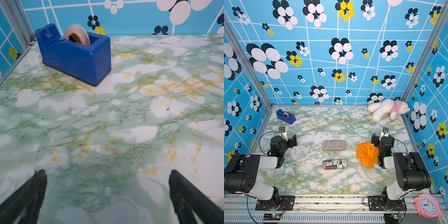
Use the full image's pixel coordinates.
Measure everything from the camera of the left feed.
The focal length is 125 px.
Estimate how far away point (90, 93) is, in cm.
24.9
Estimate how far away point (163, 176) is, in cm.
15.4
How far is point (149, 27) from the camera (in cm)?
41.1
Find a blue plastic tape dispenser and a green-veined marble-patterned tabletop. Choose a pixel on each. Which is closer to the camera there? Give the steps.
Blue plastic tape dispenser: at (75, 56), depth ≈ 23.2 cm
Green-veined marble-patterned tabletop: at (113, 125), depth ≈ 20.0 cm
Depths: 20.0 < 23.2
Closer to the camera: green-veined marble-patterned tabletop
